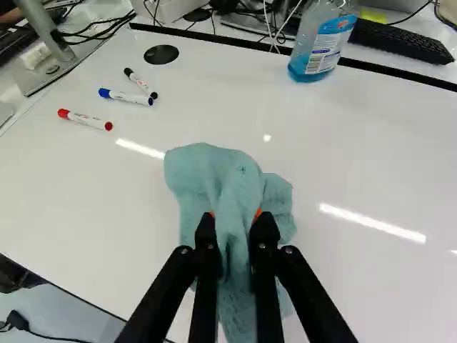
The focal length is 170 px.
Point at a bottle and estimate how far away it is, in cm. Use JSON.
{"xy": [324, 41], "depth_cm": 31.4}
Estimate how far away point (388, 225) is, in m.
0.25
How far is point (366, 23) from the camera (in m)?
0.45
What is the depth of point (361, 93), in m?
0.37
